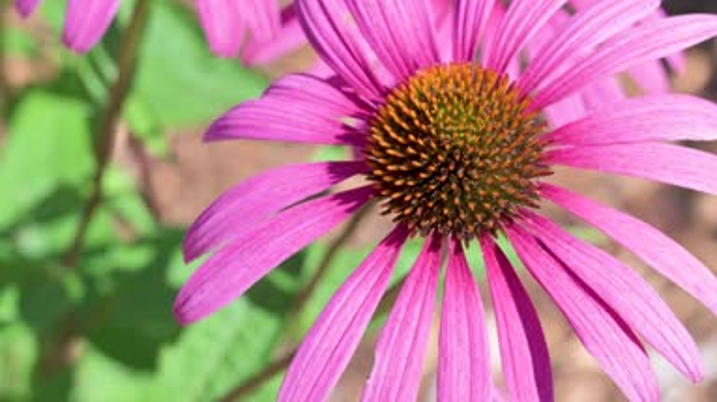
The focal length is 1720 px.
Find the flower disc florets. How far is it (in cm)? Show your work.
Pixel: (455, 150)
Edges: (369, 171), (543, 131)
Size in the image = √((543 - 369)² + (171 - 131)²) = 179 px
Actual size ≈ 3.2 cm
Distance = focal length · actual size / size in the image = 1720 · 3.2 / 179 = 30.7 cm
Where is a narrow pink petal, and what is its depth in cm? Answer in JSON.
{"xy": [674, 169], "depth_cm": 28.7}
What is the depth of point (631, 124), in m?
0.294
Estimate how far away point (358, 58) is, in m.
0.303
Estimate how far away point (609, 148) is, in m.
0.298
